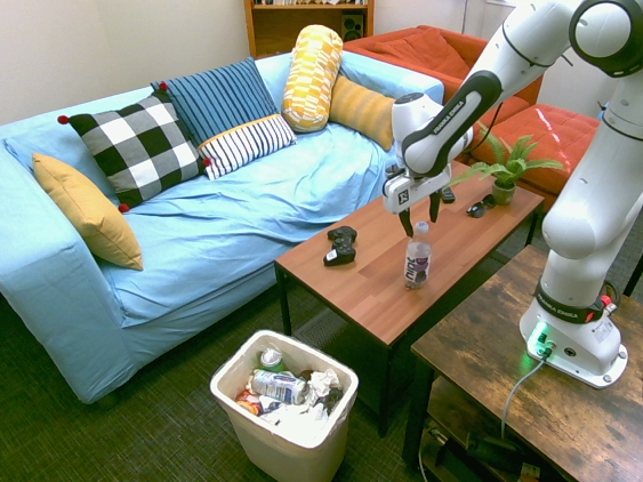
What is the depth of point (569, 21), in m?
0.681
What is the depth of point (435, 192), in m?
1.129
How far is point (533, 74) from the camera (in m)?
0.760
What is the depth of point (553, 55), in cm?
72.8
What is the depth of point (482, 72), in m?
0.767
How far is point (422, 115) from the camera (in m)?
0.959
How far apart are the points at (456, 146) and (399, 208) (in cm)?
21.7
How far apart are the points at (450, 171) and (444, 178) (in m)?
0.022
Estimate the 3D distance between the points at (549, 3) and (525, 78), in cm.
12.1
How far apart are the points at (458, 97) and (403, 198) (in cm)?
31.8
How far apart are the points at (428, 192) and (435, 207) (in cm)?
6.4
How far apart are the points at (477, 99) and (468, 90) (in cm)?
2.2
